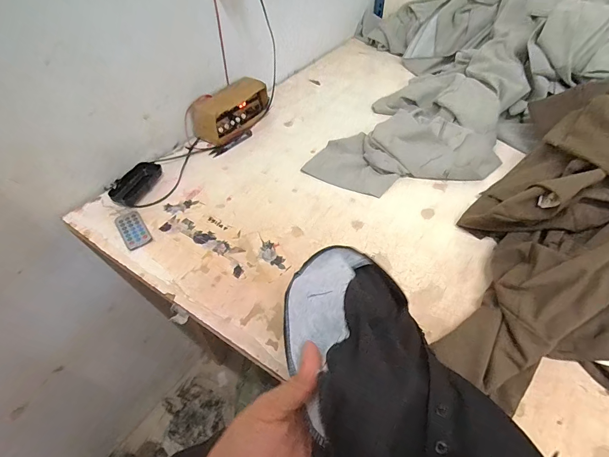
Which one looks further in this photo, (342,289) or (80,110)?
(80,110)

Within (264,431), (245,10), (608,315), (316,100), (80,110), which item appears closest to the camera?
(264,431)

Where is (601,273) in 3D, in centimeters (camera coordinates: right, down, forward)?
(34.7, 5.3, 39.8)

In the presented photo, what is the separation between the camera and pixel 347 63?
3.415ft

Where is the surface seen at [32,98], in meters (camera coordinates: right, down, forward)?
(-0.412, -0.196, 0.517)

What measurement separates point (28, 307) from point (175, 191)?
37.7 centimetres

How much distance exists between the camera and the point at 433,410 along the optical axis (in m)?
0.353

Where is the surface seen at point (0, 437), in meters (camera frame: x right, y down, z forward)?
(-0.646, 0.443, 0.724)

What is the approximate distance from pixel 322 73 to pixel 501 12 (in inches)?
18.47

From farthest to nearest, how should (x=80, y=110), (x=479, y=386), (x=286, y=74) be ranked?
(x=286, y=74), (x=80, y=110), (x=479, y=386)

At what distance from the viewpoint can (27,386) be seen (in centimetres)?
71.7

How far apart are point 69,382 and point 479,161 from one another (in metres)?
1.036

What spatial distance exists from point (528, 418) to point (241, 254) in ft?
1.400

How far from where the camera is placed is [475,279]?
0.507 metres

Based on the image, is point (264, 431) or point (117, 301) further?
point (117, 301)

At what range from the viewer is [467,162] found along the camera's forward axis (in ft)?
2.134

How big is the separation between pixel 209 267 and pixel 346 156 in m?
0.357

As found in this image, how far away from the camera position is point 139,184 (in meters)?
0.658

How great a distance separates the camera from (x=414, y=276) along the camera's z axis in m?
0.516

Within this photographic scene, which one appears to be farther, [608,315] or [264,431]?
[608,315]

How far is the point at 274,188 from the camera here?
0.656 metres

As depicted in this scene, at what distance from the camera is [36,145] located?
22.15 inches

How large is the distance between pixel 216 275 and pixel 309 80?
66.0 centimetres
